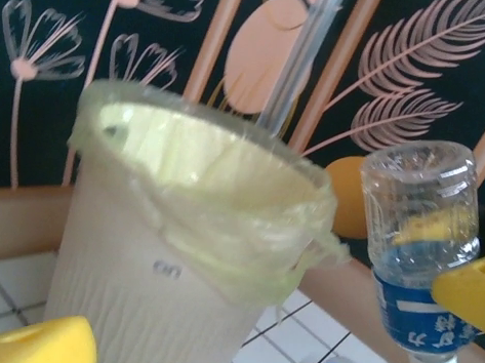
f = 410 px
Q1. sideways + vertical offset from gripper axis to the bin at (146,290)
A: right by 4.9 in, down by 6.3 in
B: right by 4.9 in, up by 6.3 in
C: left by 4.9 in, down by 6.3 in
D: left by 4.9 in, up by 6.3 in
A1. C

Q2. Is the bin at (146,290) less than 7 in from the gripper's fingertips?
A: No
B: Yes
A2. A

